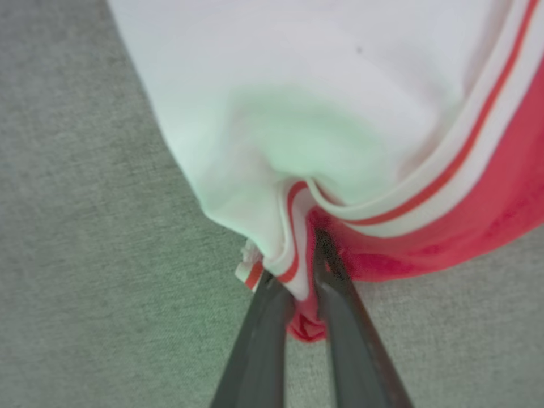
How far off is the surface at (519, 394) from whoever took this picture? (Unit: mm) Roughly is fine.

~119 mm.

how far between the surface at (519, 394) and the surface at (402, 315)
(Unit: mm) Roughly is fine.

~83 mm.

the depth at the surface at (152, 266)? (Unit: mm) Roughly is fine.

~112 mm.

How far from the camera would you say the surface at (402, 315) is? (Unit: mm) Roughly is fine.

~108 mm.

How far away does the surface at (478, 344) sit from the point where this was shot? (Unit: mm) Roughly is fine.

~110 mm.

Give me the direct distance from the surface at (152, 266) to the surface at (474, 377). (Unit: mm) Roughly is fine.

~147 mm.

Tell me the distance between the camera and the surface at (164, 356). (Unit: mm) Roughly is fine.

~119 mm.

Estimate how far from the lens the surface at (474, 377) is. (Unit: mm) Roughly is fine.

~116 mm.

